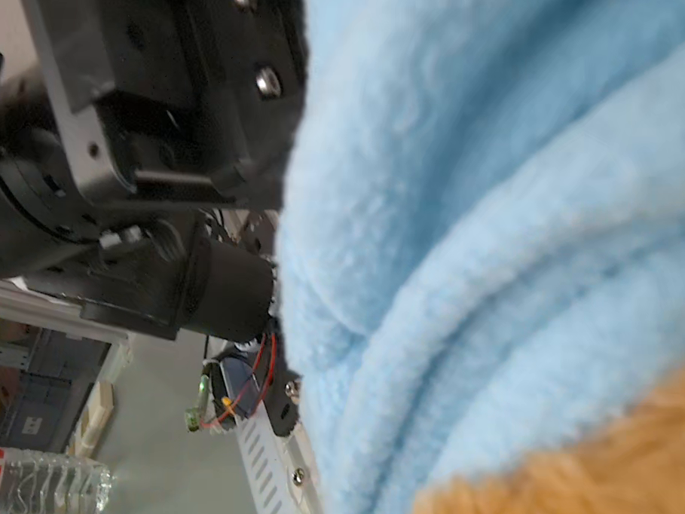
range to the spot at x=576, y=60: 2in
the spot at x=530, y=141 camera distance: 2in
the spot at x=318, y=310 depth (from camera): 3in
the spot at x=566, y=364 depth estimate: 2in
